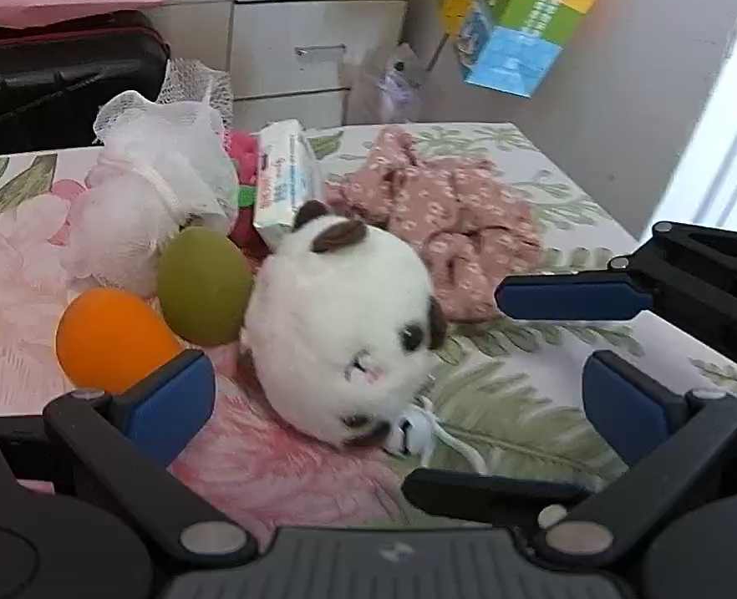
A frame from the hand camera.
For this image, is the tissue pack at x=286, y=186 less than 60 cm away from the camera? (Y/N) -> Y
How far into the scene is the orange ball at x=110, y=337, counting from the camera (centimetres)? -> Depth: 20.4 cm.
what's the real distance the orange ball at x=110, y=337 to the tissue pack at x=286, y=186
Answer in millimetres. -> My estimate is 106 mm.
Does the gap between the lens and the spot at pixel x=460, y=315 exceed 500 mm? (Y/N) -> N
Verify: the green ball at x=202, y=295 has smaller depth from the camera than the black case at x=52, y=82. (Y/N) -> Y
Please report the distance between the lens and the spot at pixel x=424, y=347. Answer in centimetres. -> Looks like 20.5 cm.
